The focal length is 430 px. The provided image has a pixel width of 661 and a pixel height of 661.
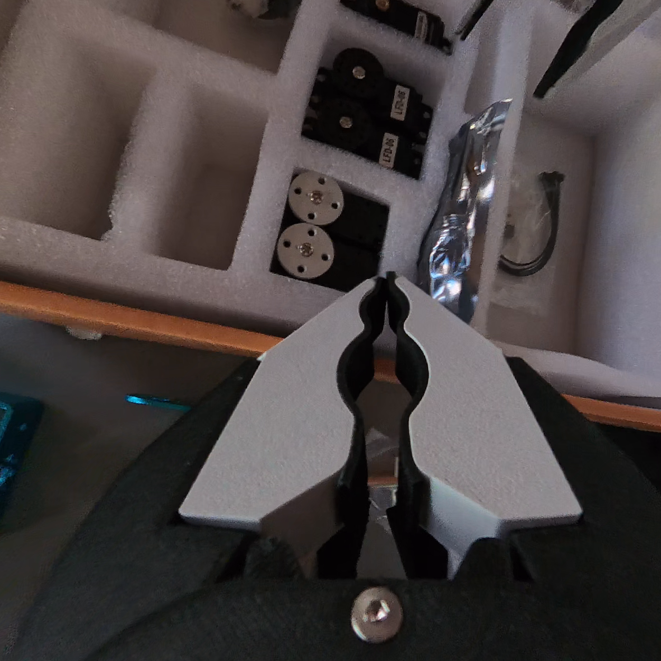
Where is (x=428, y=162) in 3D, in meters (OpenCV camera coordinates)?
(0.040, -0.067, 0.164)

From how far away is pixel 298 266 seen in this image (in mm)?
153

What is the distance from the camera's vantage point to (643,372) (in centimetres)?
17.3

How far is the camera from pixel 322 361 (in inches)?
3.80

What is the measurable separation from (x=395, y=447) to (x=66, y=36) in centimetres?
20.4

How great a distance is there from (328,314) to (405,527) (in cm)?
14.1

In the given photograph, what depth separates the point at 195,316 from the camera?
0.14 meters

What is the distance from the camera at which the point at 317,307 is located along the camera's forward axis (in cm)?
14.9

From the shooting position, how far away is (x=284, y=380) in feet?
0.30

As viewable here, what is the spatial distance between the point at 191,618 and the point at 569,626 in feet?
0.14

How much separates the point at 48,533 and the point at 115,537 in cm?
15.6

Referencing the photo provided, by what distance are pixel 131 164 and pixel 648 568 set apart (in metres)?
0.16

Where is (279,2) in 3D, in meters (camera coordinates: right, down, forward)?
(-0.022, -0.152, 0.198)

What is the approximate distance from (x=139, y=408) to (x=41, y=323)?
0.175 ft

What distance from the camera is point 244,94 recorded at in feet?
0.49

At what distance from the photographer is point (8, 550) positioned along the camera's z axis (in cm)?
18.9

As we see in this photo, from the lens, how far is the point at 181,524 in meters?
0.07

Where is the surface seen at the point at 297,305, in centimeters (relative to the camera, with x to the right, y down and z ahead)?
(-1.0, -0.9, 14.7)
